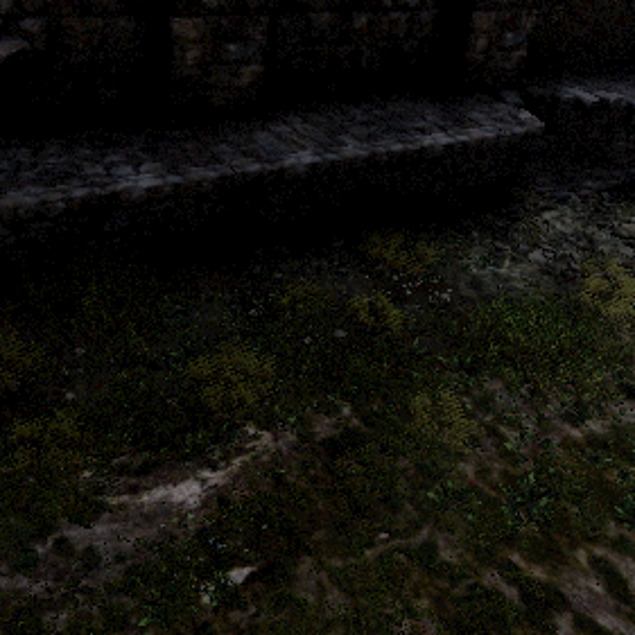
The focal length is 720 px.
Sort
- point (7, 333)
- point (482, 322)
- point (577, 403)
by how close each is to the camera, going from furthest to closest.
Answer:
point (482, 322), point (577, 403), point (7, 333)

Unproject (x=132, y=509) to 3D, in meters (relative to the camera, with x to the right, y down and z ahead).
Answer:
(-1.39, 1.36, 5.53)

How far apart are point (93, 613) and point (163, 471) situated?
3.89ft

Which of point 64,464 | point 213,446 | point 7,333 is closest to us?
point 64,464

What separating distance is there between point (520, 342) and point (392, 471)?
214cm

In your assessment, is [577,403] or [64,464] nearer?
[64,464]

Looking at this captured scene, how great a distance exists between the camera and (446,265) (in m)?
9.05

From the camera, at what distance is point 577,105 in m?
11.6

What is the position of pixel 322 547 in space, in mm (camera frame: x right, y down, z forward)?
(-20, 1587, 5671)

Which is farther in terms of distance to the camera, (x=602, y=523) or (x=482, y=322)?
(x=482, y=322)

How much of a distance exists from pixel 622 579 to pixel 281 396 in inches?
112

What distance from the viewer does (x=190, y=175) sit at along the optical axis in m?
7.75

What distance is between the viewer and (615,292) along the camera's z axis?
898 cm

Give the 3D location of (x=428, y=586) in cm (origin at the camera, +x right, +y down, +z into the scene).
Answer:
(71, 179, 565)

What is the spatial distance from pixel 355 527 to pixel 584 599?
1.61 m

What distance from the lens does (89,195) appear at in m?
7.13

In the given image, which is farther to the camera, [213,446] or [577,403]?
[577,403]

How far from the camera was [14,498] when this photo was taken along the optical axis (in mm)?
5343

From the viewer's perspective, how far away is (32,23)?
750 centimetres

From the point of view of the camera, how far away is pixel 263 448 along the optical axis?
623 centimetres

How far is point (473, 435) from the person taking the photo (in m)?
6.84

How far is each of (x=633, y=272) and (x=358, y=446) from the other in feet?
17.0

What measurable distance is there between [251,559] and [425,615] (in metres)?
1.20
